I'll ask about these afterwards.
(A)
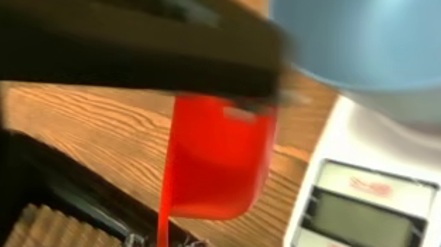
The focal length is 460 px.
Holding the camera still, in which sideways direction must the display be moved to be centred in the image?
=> left
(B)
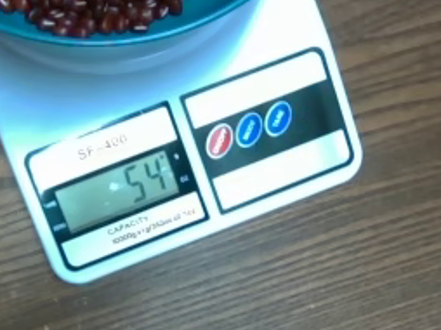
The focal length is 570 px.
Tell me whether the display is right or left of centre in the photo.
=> left
